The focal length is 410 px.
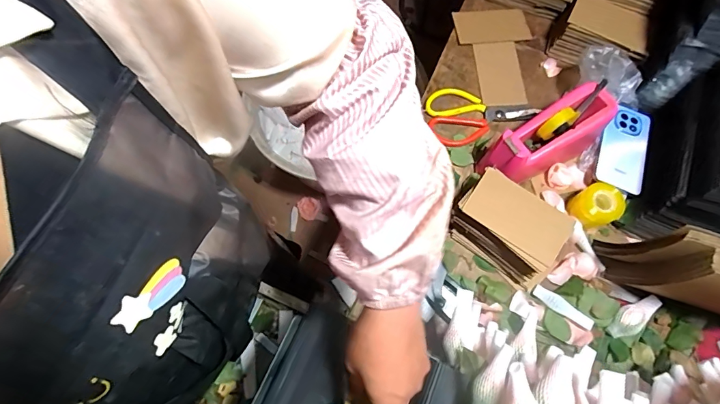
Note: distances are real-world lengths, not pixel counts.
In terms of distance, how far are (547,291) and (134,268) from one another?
0.552 m

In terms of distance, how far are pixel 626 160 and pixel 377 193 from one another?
520 millimetres

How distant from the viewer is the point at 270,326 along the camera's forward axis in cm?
59.5

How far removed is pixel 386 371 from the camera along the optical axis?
0.347 metres

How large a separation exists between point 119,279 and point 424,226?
0.685 ft

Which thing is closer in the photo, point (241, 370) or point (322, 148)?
point (322, 148)

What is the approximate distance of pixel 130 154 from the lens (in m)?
0.227

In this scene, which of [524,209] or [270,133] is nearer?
[524,209]

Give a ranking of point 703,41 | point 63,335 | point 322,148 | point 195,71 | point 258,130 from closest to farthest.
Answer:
point 63,335
point 195,71
point 322,148
point 703,41
point 258,130

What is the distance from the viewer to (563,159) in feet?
2.158

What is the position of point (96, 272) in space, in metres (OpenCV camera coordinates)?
(-0.142, 0.038, 0.229)

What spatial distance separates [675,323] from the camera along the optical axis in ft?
1.932

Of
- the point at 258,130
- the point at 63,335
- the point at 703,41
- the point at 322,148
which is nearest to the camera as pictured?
the point at 63,335

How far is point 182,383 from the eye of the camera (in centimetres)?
42.0

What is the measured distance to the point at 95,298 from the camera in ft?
0.763

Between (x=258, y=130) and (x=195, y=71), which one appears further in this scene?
(x=258, y=130)

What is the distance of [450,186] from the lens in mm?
342

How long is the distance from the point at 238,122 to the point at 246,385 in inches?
16.06

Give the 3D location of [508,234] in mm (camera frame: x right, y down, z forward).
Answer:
(205, 45, 558)

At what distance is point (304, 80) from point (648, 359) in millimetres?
618

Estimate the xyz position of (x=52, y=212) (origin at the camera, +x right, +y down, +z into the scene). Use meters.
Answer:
(-0.143, 0.005, 0.196)

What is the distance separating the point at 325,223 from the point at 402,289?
3.769 ft

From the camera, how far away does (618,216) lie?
1.972ft
